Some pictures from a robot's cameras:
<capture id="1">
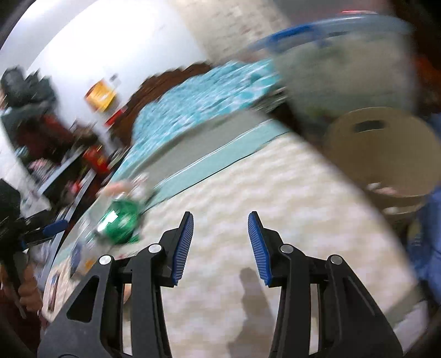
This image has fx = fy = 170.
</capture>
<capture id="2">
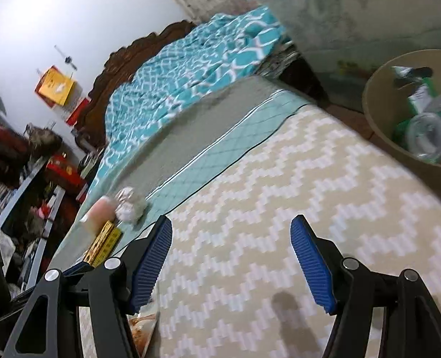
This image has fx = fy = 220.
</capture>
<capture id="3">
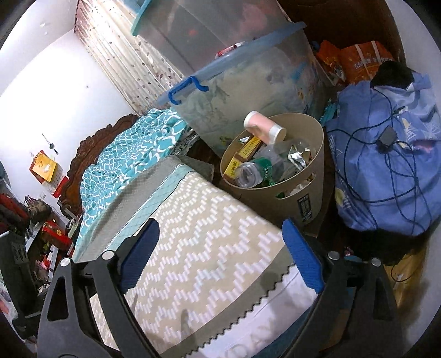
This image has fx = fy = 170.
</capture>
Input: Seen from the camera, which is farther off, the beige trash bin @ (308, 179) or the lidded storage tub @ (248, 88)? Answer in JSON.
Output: {"value": "lidded storage tub"}
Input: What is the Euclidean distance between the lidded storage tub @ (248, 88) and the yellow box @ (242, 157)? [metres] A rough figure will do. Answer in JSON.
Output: {"value_m": 0.18}
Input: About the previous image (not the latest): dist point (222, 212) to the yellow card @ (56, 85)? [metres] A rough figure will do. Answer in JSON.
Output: {"value_m": 2.55}
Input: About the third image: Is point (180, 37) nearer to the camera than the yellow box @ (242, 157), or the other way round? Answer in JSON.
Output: {"value": "yellow box @ (242, 157)"}
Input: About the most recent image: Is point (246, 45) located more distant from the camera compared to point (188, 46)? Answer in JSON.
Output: {"value": false}
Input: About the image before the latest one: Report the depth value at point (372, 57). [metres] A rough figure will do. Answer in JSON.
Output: {"value_m": 0.28}
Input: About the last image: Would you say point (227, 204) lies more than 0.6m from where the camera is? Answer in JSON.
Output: {"value": false}
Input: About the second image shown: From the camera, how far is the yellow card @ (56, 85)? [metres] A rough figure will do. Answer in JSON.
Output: {"value_m": 1.76}
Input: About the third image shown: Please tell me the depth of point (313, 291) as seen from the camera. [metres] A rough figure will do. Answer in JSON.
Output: {"value_m": 0.10}
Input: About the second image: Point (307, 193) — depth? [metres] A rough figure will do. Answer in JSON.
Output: {"value_m": 0.18}
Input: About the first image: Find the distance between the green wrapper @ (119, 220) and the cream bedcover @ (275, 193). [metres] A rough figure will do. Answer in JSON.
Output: {"value_m": 0.26}
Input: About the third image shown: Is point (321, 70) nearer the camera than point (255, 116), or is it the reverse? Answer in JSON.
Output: {"value": "point (255, 116)"}
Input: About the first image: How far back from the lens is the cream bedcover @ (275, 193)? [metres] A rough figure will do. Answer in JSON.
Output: {"value_m": 0.18}
